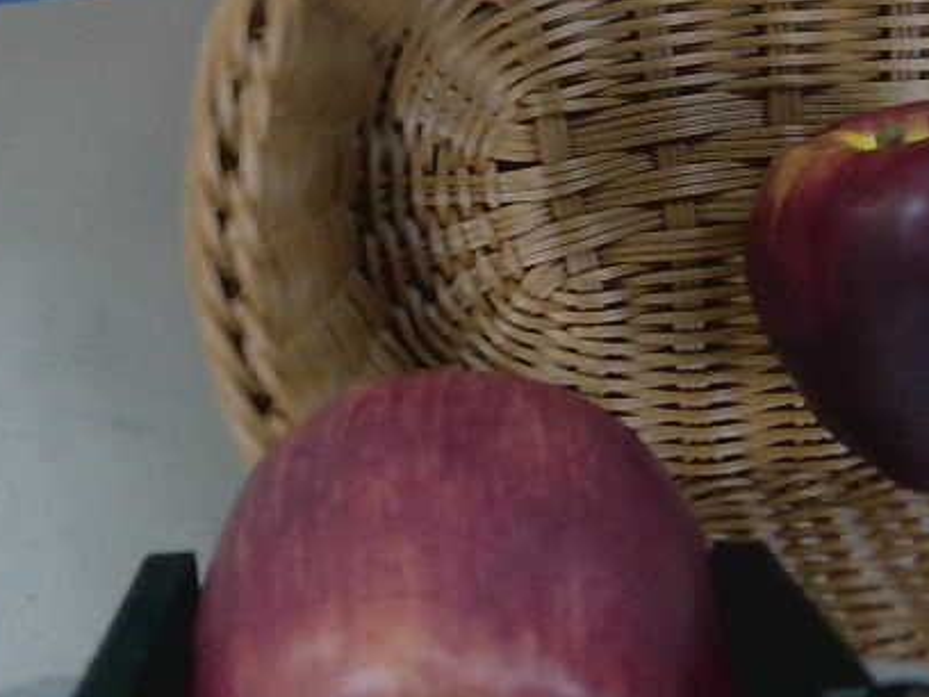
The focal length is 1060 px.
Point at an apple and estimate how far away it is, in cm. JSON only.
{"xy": [461, 566], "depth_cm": 12.9}
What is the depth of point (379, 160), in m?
0.28
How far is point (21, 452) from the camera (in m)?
0.29
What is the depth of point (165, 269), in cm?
28.8
